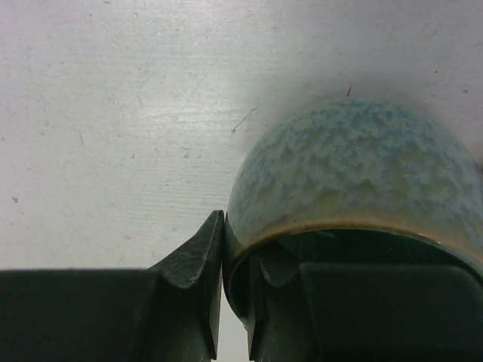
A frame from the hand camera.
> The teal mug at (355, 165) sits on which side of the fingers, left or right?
I'm going with right.
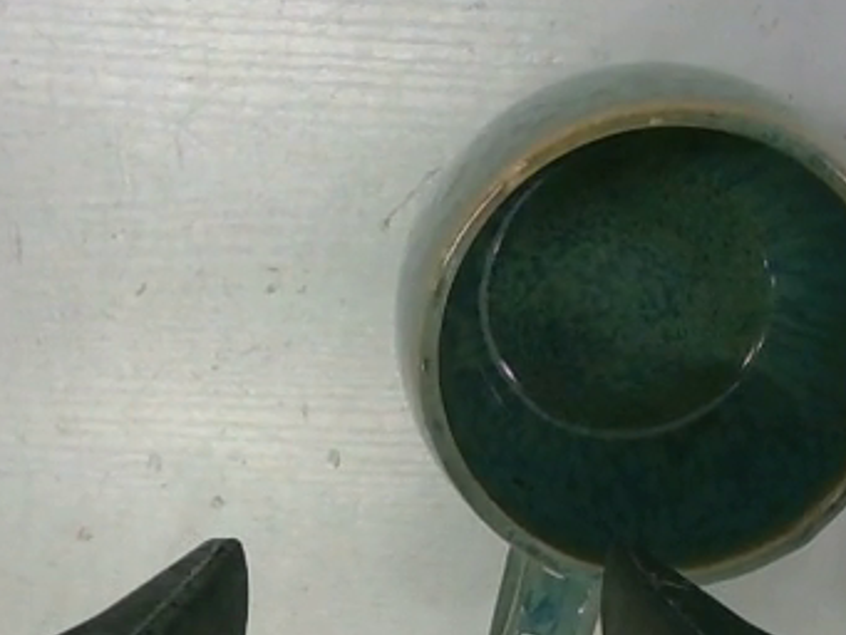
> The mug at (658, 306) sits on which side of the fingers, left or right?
I'm going with right.
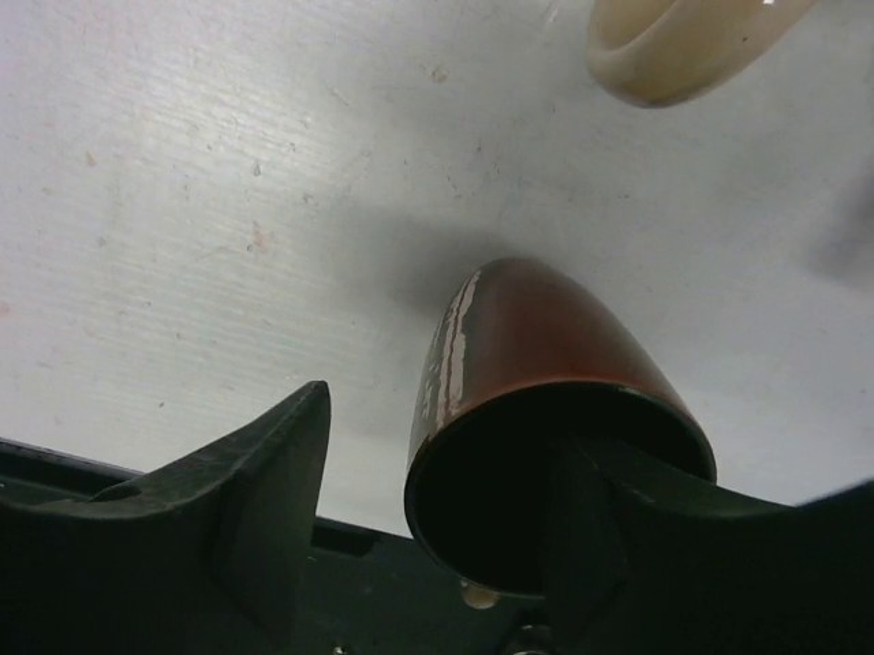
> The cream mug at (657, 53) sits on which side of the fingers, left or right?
I'm going with right.
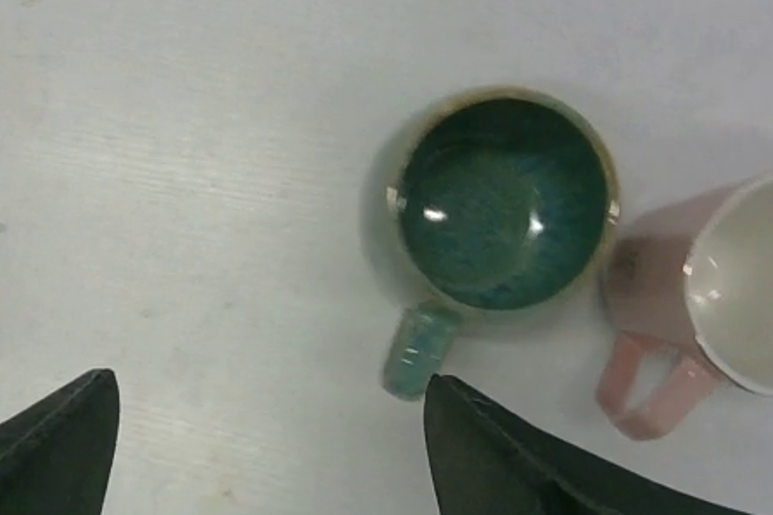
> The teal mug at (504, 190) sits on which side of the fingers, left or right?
I'm going with right.
